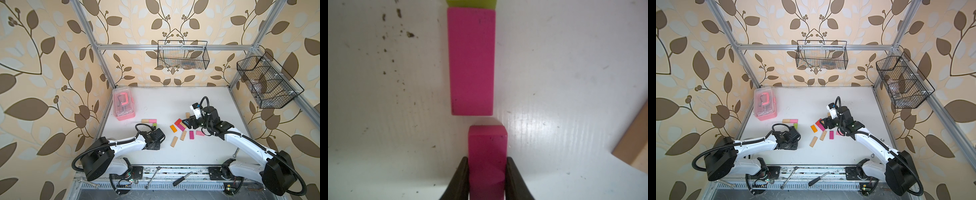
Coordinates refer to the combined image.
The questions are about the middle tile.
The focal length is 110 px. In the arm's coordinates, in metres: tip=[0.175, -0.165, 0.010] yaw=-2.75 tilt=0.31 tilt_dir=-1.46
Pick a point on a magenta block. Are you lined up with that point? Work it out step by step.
Magenta block: pixel (487, 143)
Going straight down, the gripper lands at: (487, 162)
Offset right in the picture ≈ -0.001 m
Offset up in the picture ≈ 0.023 m
Picture right, in the arm's axes = (cos(yaw), sin(yaw)) = (cos(-2.75), sin(-2.75)) = (-0.924, -0.382)
Picture up, in the arm's axes = (-sin(yaw), cos(yaw)) = (0.382, -0.924)
Move = offset right · picture right + offset up · picture up = -0.001 · (-0.924, -0.382) + 0.023 · (0.382, -0.924) = (0.010, -0.021) m
Target = tip + move = (0.175, -0.165) + (0.010, -0.021) = (0.185, -0.186) m
Length of the move = √(0.010² + (-0.021)²) = 0.023 m
Lined up (within 0.02 m)? 0.023 ≥ 0.02, so no
